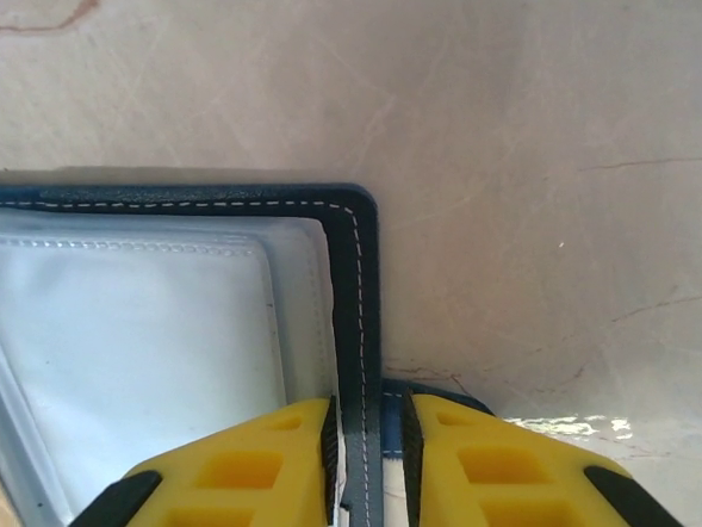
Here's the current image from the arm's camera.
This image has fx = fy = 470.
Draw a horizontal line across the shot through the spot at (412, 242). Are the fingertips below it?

yes

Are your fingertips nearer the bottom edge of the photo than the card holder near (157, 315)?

yes

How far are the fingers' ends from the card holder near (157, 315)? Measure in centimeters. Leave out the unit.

4.7

